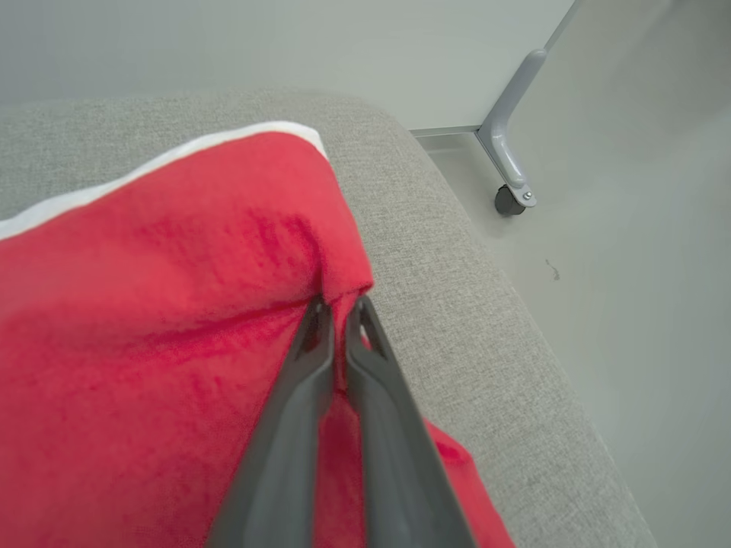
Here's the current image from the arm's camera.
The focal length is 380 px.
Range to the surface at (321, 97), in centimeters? Approx. 27.4 centimeters
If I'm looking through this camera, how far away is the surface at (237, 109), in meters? Approx. 0.236 meters
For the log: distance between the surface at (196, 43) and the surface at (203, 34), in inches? Approx. 0.5 inches
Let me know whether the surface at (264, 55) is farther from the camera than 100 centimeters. Nope
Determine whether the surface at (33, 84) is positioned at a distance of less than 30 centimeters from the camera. Nope
